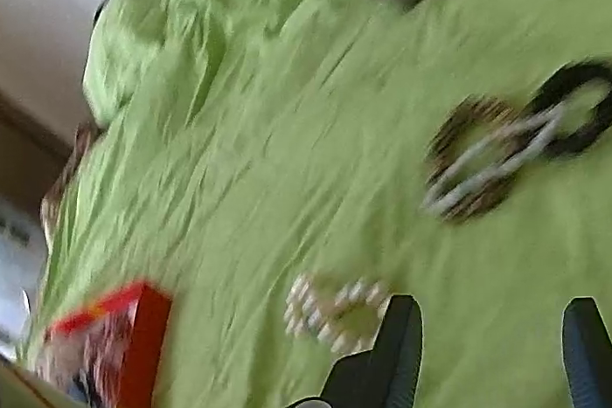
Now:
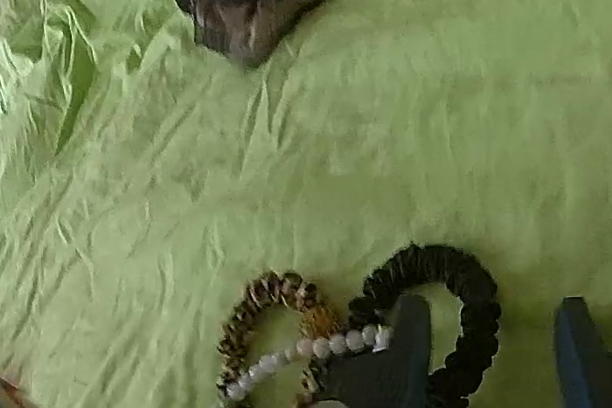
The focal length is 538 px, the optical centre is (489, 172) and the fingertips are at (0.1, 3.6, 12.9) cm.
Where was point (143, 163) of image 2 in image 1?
[314, 85]
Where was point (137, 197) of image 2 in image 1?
[318, 103]
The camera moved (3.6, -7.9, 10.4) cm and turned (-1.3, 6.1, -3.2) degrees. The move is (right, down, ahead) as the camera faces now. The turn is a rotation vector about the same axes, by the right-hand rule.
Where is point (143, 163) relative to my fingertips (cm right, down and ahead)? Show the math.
In image 1: (314, 85)
Lens distortion: too large to triangulate
Depth ≈ 28.4 cm
Right of the camera ≈ -21.5 cm
Down from the camera ≈ -0.6 cm
Offset = (right, down, depth) - fingertips = (-21.5, -0.6, 28.4) - (0.1, 3.6, 12.9) = (-21.6, -4.2, 15.5) cm
Between the fingers? no
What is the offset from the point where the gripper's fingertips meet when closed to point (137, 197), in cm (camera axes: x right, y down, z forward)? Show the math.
In image 1: (318, 103)
Lens distortion: too large to triangulate
Depth ≈ 26.6 cm
Right of the camera ≈ -20.6 cm
Down from the camera ≈ 1.4 cm
Offset = (right, down, depth) - fingertips = (-20.6, 1.4, 26.6) - (0.1, 3.6, 12.9) = (-20.7, -2.2, 13.7) cm
Between the fingers? no
